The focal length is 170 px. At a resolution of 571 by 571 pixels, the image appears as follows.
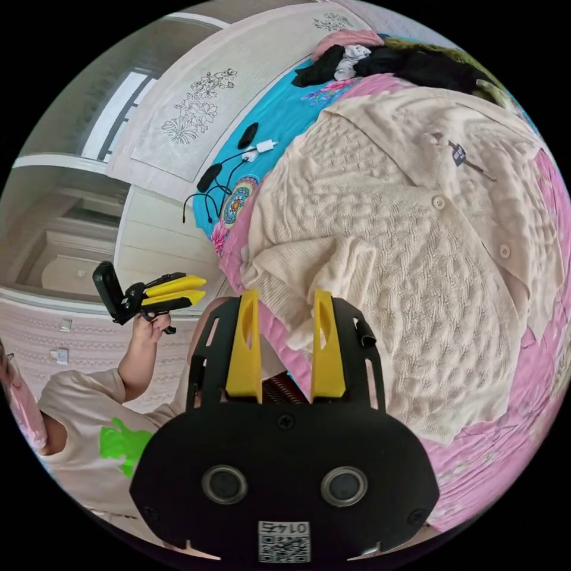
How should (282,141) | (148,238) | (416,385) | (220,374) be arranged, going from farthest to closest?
1. (148,238)
2. (282,141)
3. (416,385)
4. (220,374)

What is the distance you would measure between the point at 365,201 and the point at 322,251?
0.338ft

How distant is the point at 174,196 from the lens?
0.64 metres

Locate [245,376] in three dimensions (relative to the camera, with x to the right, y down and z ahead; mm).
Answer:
(-16, 36, 63)

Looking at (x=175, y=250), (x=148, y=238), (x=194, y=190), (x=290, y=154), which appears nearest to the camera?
(x=290, y=154)

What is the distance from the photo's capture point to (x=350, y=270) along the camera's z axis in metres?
0.20

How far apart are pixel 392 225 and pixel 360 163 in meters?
0.15

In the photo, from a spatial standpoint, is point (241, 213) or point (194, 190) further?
point (194, 190)

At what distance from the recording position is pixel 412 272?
16.7 cm

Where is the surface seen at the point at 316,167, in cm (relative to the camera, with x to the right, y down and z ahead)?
(6.7, -24.9, 28.0)

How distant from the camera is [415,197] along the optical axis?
166mm

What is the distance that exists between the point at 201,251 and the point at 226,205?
794 millimetres

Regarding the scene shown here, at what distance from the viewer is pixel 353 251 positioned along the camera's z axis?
197 mm

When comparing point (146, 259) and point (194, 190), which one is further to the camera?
point (146, 259)

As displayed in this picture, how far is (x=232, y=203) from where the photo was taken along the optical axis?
1.521ft

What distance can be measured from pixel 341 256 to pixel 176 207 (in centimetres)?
105.2

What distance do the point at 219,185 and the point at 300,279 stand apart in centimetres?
54.3

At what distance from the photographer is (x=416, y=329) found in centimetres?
15.9

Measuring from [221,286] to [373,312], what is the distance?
146.2 cm

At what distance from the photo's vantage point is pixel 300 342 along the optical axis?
23.9cm

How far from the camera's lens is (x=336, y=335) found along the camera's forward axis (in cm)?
8.0

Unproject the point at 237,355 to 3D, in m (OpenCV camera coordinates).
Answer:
(-0.021, 0.030, 0.072)

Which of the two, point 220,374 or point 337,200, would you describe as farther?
point 337,200
